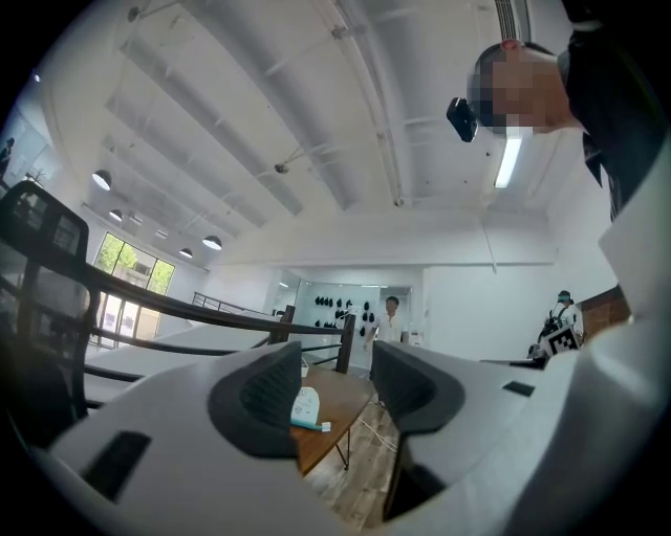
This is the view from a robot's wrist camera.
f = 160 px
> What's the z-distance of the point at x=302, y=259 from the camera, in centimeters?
352.2 centimeters.
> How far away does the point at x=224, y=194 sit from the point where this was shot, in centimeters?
355.8 centimeters.
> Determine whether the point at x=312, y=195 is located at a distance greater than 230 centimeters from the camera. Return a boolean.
True
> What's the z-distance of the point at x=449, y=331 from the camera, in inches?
73.5 inches.
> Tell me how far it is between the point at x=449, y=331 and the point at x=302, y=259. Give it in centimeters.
309.3 centimeters.
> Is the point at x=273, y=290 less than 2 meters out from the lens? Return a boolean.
False
